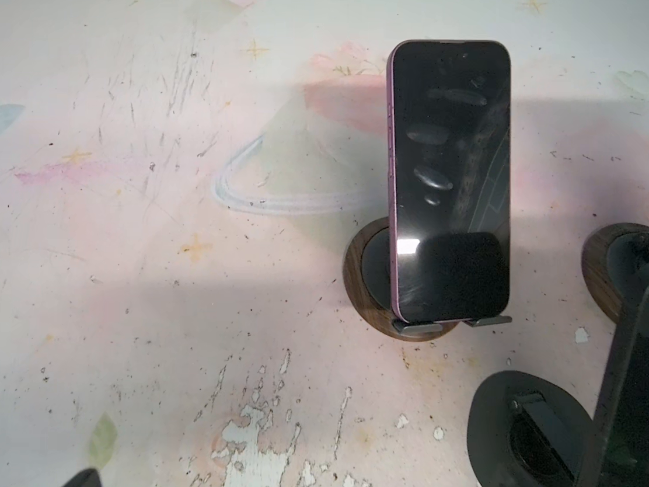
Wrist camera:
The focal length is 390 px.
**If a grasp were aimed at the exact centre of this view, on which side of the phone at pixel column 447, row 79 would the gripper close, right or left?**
Left.

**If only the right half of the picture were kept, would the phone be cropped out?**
No.

